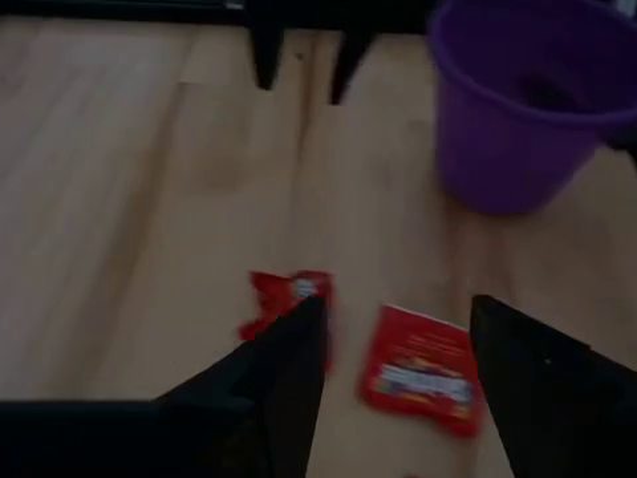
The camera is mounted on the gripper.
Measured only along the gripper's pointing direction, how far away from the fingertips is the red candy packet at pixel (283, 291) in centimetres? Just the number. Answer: 17.5
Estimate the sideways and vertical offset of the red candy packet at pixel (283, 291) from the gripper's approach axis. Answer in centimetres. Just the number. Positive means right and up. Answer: (-6.7, -7.9)
